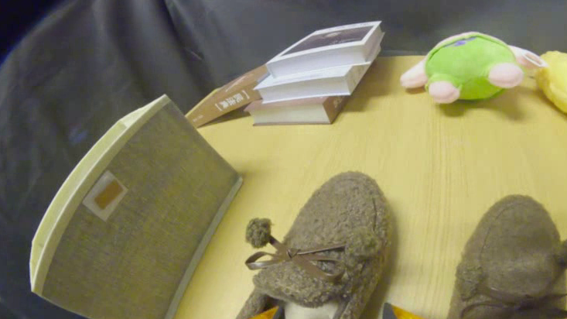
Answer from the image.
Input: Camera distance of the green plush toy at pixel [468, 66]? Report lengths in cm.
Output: Estimated at 24.4 centimetres.
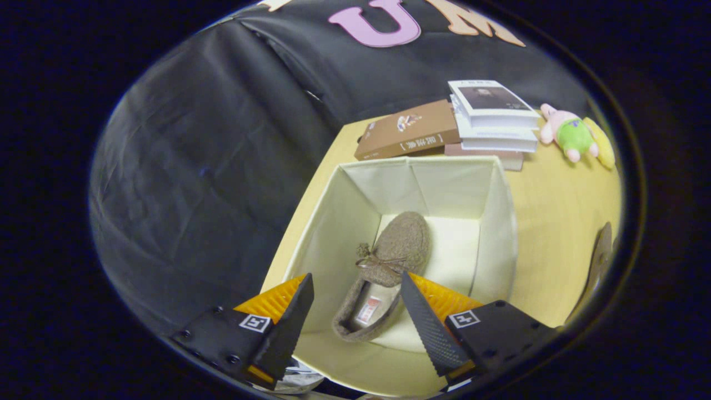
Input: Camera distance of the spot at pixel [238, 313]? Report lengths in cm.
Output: Estimated at 6.2 centimetres.
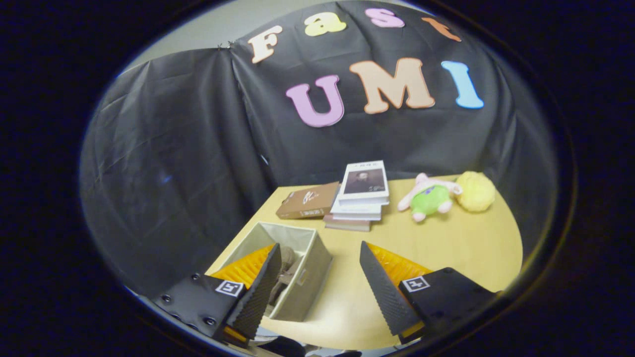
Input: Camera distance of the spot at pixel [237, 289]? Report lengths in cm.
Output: Estimated at 6.1 centimetres.
